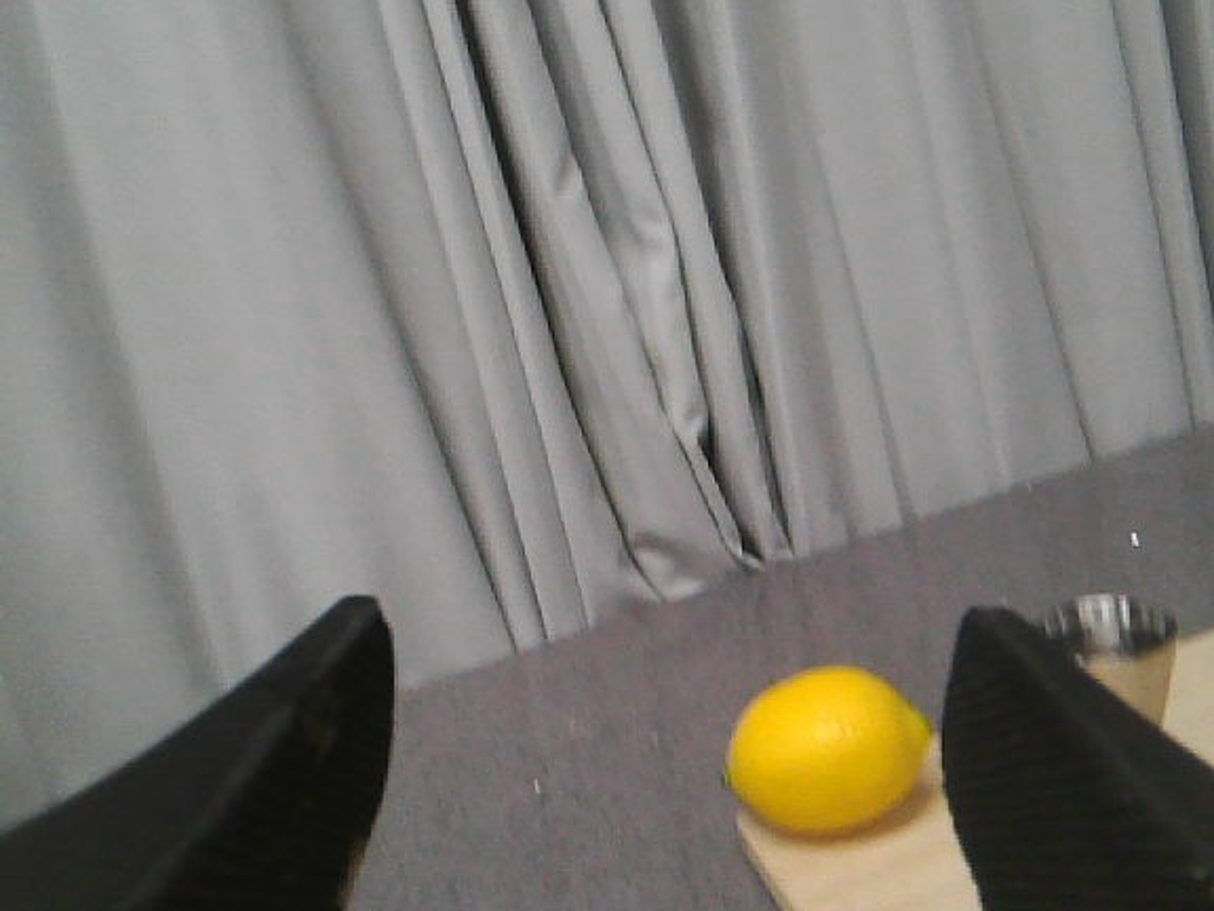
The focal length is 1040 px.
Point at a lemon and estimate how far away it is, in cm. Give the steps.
Position in the image: (827, 751)
Opposite edges: (760, 816), (891, 685)
Size in the image = sqrt((891 - 760)^2 + (816 - 685)^2) = 185 px
True size: about 7.9 cm
Depth = focal length * true size / size in the image = 1040 * 7.9 / 185 = 44.4 cm
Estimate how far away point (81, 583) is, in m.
0.673
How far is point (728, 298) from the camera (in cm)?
79.2
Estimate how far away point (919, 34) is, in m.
0.832
